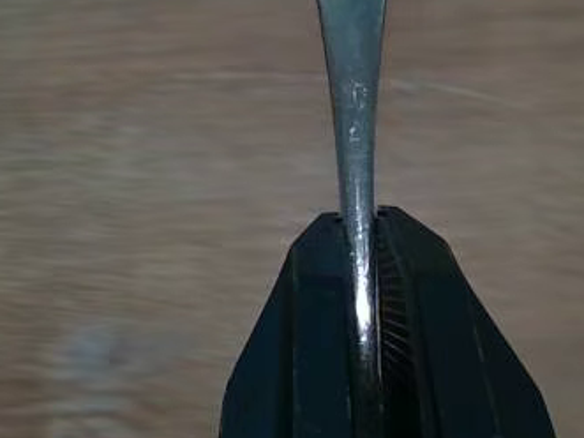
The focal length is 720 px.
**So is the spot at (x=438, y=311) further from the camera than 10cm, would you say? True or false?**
false

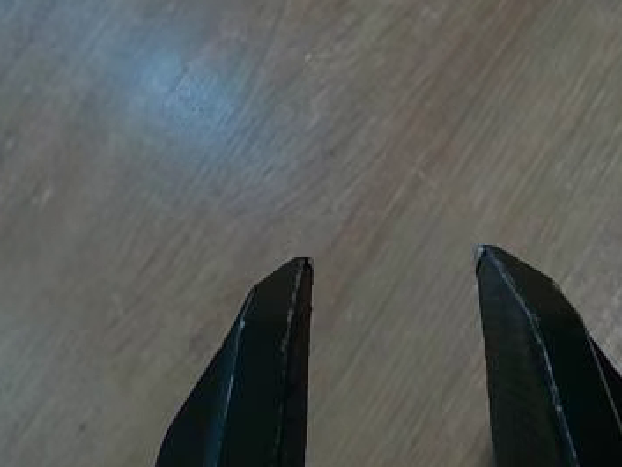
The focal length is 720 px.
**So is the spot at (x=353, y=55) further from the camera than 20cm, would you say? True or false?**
true

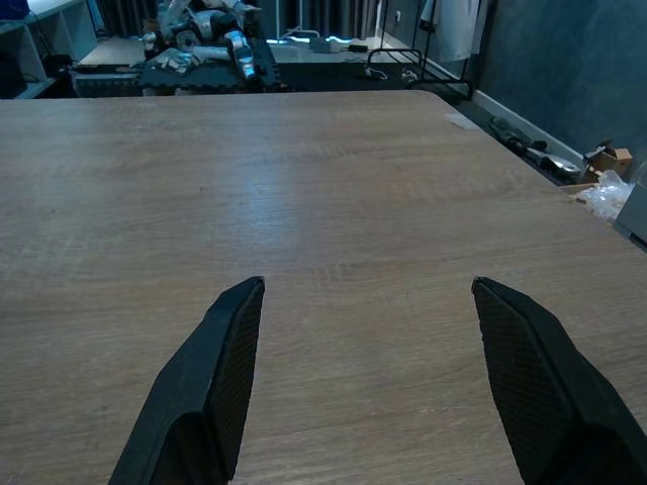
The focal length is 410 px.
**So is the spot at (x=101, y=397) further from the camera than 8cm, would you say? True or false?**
true

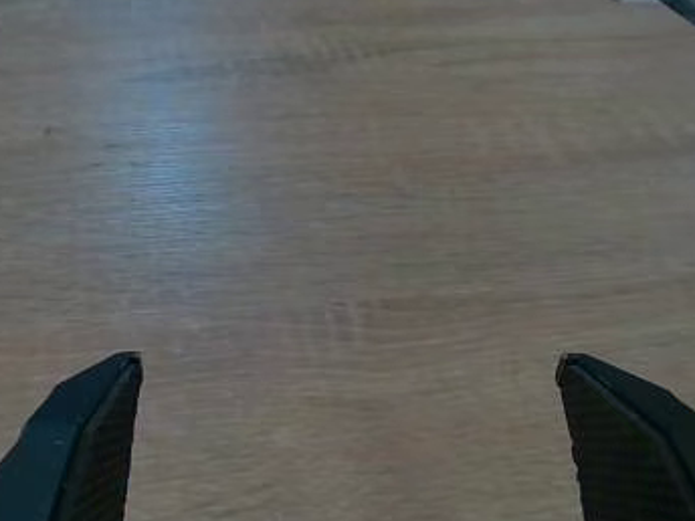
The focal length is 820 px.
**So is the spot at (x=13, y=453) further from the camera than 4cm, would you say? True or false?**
true

